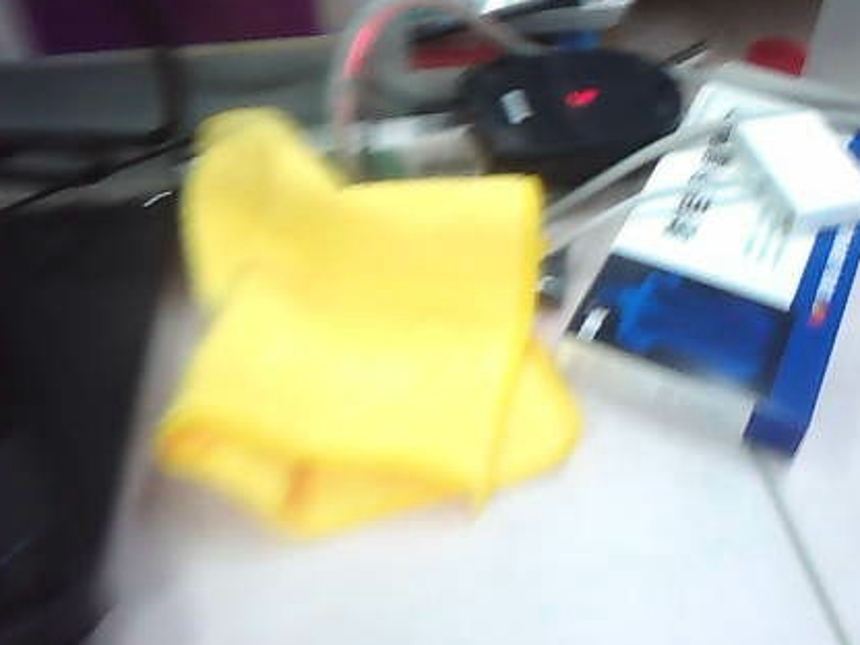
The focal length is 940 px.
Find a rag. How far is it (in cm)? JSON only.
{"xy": [366, 321], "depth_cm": 34.9}
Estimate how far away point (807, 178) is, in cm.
39.4
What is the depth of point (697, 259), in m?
0.38
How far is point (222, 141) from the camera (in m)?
0.36
